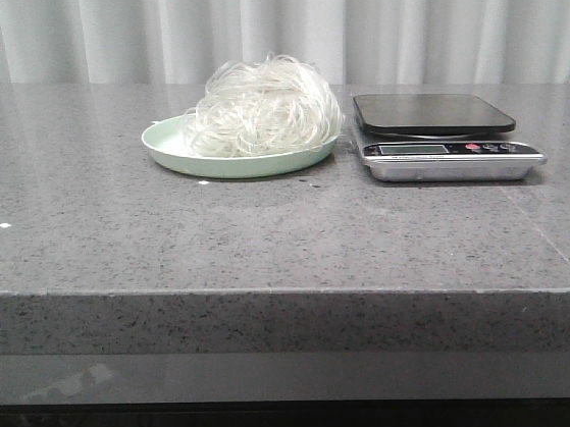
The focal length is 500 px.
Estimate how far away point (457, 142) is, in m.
0.436
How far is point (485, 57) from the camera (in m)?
0.832
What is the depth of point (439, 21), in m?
0.871
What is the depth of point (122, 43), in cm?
84.5
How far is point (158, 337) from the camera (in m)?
0.269
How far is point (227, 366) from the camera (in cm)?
29.9
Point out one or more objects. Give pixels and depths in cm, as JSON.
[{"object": "white vermicelli noodle bundle", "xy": [274, 104], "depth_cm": 41.3}, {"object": "silver black kitchen scale", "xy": [400, 138], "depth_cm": 44.4}, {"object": "white pleated curtain", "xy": [54, 31], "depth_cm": 86.1}]
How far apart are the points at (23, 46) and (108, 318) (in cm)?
76.9
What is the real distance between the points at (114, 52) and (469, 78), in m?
0.611
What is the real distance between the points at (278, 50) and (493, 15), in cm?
36.3
